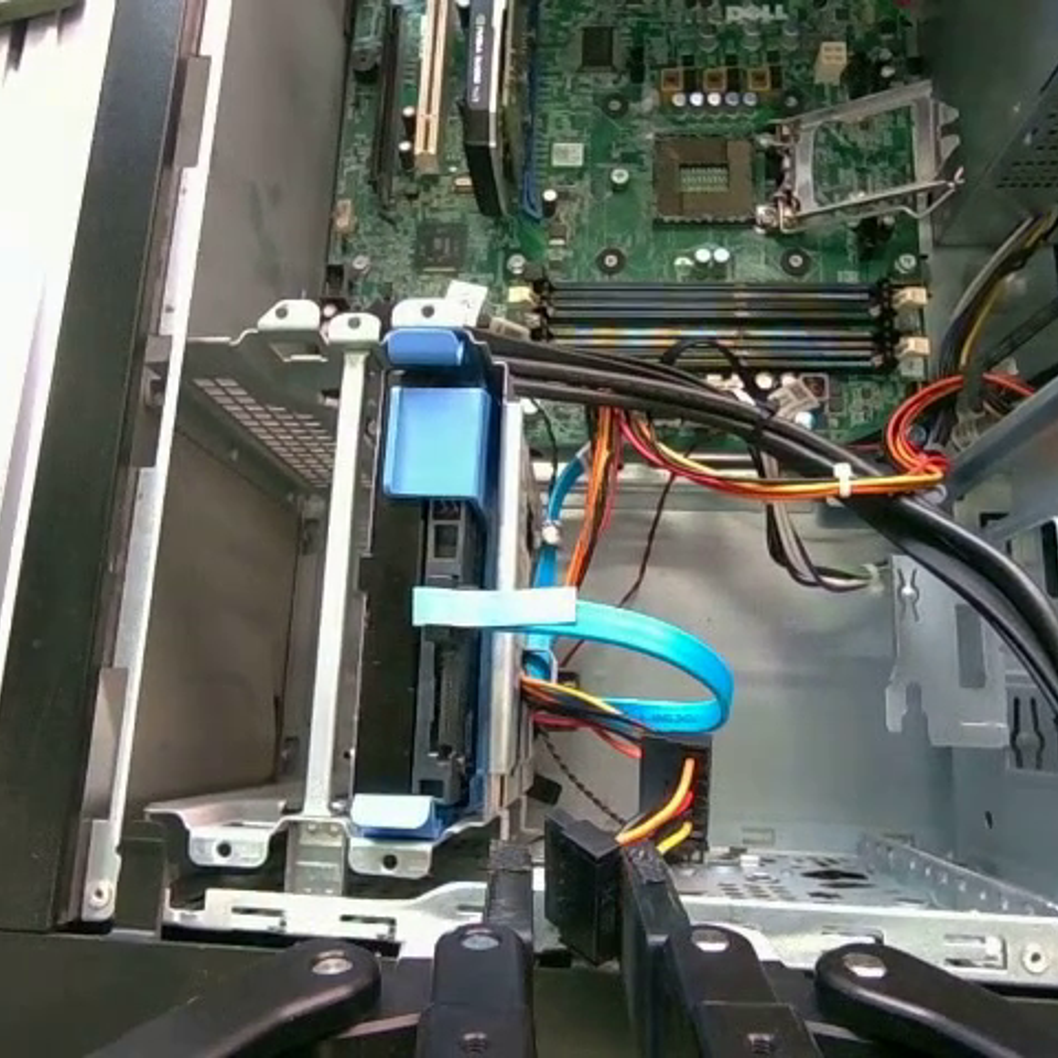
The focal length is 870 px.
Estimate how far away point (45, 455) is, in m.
0.191
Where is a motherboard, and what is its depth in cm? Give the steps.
Pixel: (646, 175)
Endpoints: (333, 220), (918, 220)
Apparent size = 918 - 333 = 585 px
Physical size ~ 24.3 cm
Distance from the camera = focal length * physical size / apparent size = 870 * 24.3 / 585 = 36.1 cm
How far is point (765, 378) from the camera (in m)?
0.337
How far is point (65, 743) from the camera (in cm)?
17.8
